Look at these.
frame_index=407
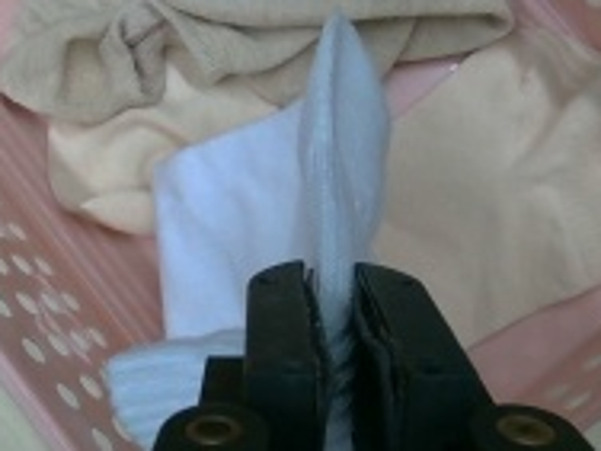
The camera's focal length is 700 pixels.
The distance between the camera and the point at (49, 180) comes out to 0.24 m.
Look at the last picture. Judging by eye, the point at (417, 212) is 0.24 m from the camera.
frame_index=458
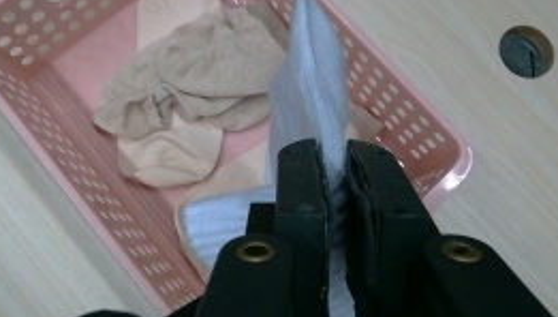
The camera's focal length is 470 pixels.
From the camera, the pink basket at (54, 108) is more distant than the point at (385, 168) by 0.28 m.
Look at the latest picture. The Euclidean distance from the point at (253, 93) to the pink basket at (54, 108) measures 0.16 m.
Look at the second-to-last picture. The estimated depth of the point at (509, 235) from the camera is 0.24 m.
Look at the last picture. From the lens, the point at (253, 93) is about 0.35 m away.
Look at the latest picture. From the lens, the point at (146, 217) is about 0.36 m away.
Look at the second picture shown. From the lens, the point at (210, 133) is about 0.37 m away.
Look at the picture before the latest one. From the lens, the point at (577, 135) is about 0.23 m away.
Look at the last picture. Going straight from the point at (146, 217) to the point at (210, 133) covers 0.08 m.
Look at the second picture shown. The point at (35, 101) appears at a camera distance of 0.35 m.
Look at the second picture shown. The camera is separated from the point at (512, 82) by 0.39 m.
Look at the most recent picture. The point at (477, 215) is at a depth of 0.37 m.
